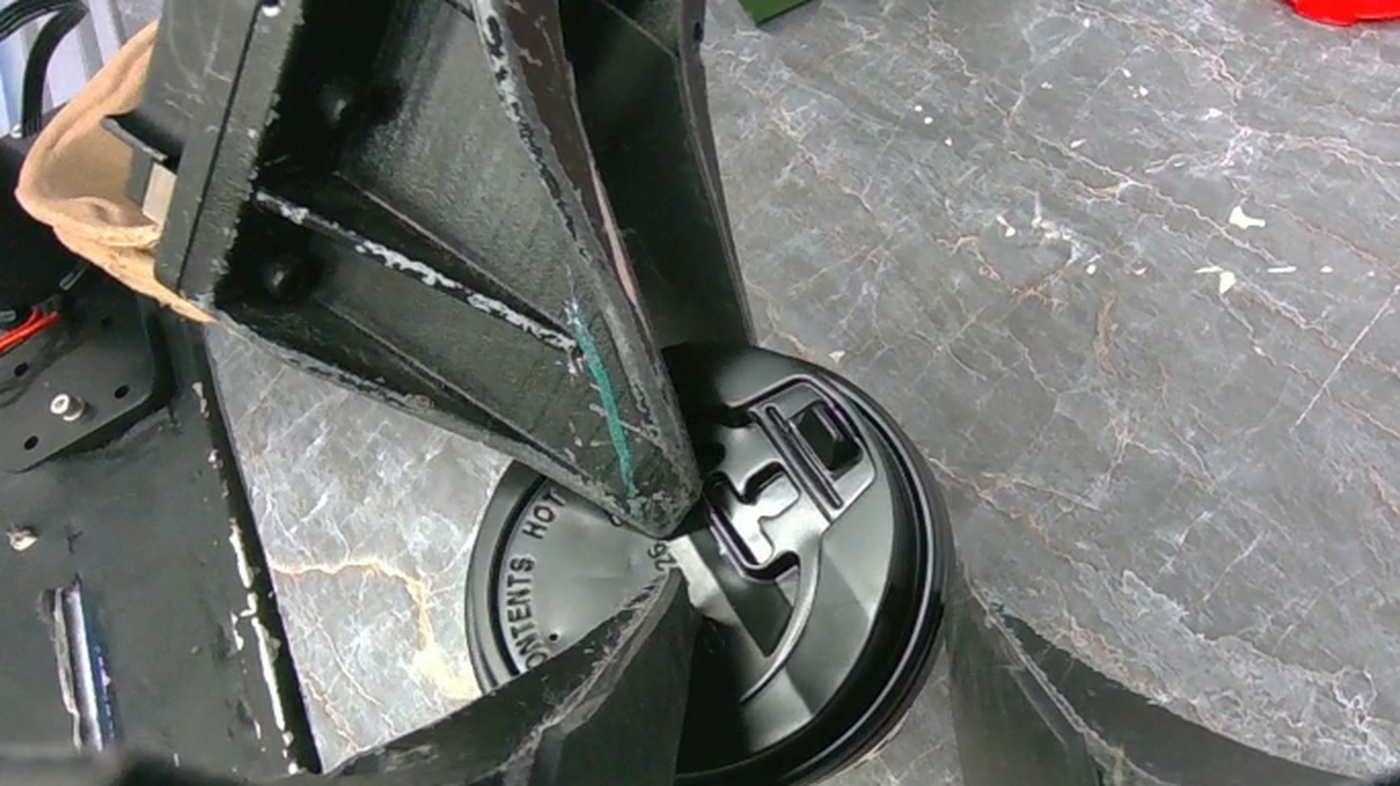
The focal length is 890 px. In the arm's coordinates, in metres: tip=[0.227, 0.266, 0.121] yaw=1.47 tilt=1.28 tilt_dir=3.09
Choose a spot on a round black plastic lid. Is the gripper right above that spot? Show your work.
Round black plastic lid: pixel (809, 551)
Going straight down, the gripper lands at: (817, 593)
Gap right in the image ≈ -0.001 m
Gap up in the image ≈ 0.007 m
Image right, in the arm's axes = (cos(yaw), sin(yaw)) = (cos(1.47), sin(1.47)) = (0.101, 0.995)
Image up, in the arm's axes = (-sin(yaw), cos(yaw)) = (-0.995, 0.101)
Move = gap right × image right + gap up × image up = -0.001 × (0.101, 0.995) + 0.007 × (-0.995, 0.101) = (-0.007, 0.000) m
New position = tip + move = (0.227, 0.266) + (-0.007, 0.000) = (0.220, 0.266) m
Distance to move = √((-0.007)² + 0.000²) = 0.007 m
Lined up (within 0.02 m)? 0.007 < 0.02, so yes
